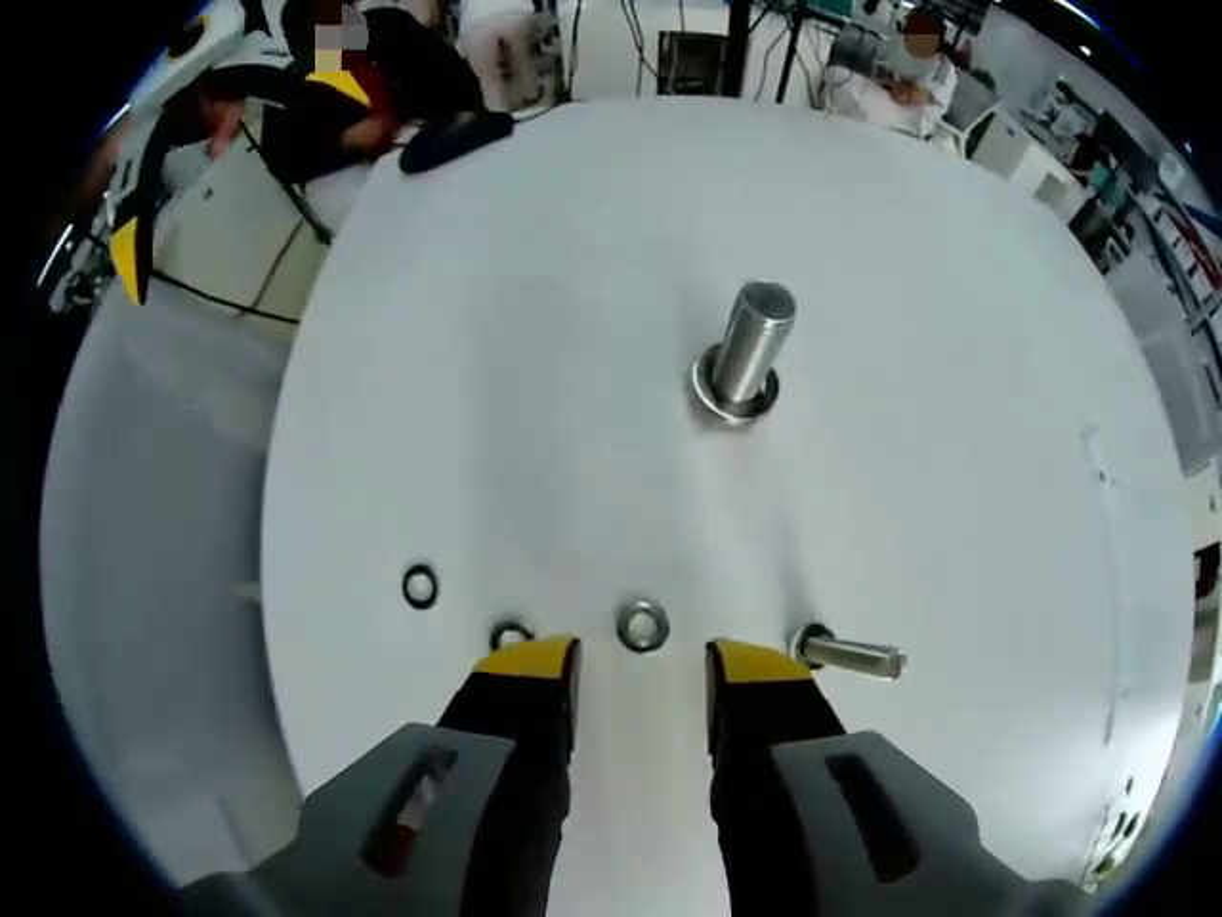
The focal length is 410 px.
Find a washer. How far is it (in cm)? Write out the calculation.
Location: (644, 623)
Opposite edges: (617, 624), (669, 624)
Size in pixels = 669 - 617 = 52 px
Actual size ~ 1.9 cm
Distance from the camera = focal length * actual size / size in pixels = 410 * 1.9 / 52 = 15.0 cm
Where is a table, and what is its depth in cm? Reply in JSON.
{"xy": [480, 344], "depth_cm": 18.1}
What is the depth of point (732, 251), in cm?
19.9
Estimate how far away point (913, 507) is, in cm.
14.9
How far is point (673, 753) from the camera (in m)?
0.123
